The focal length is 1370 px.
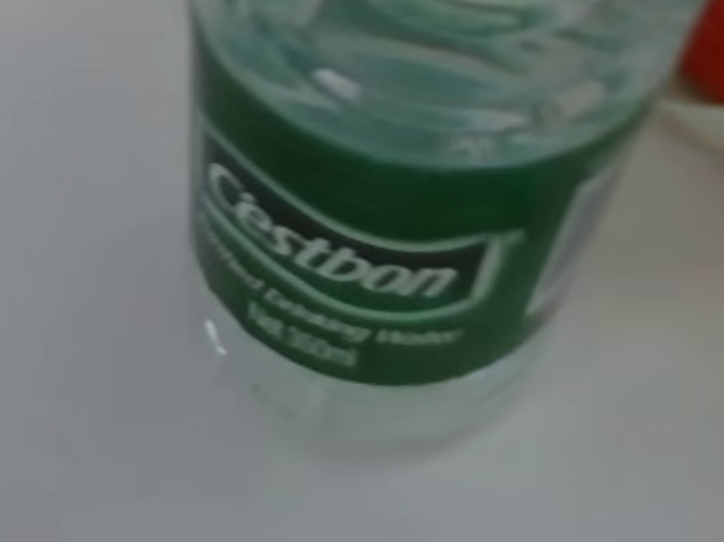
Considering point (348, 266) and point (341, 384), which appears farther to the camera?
point (341, 384)

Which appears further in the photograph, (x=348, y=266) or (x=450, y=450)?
(x=450, y=450)

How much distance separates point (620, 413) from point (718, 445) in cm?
1.6

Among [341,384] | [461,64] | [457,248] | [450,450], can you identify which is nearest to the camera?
[461,64]

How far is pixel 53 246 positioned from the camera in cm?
23.6

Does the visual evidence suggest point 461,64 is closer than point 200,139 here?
Yes

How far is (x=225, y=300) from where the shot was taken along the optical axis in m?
0.198

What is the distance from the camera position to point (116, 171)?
24.5 cm

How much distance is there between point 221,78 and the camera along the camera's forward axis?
16.0cm

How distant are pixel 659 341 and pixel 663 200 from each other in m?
0.029

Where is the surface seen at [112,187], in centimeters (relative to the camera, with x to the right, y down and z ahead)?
(-4.4, -1.5, 24.3)

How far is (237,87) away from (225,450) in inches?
3.10

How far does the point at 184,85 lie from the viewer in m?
0.257

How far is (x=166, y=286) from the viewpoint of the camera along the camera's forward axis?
0.234 metres

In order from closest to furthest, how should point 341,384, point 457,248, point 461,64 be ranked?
point 461,64
point 457,248
point 341,384

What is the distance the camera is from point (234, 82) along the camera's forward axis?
0.158 m

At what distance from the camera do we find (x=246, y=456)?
218 millimetres

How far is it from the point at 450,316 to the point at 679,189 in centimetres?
9.1

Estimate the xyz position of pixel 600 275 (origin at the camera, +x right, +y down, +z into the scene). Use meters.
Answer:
(0.041, 0.001, 0.245)

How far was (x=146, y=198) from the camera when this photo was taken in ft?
0.797

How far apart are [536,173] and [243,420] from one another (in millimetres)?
83

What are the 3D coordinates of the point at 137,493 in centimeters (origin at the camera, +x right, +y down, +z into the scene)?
(-3.5, 3.5, 21.3)

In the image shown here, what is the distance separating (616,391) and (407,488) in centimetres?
4.0
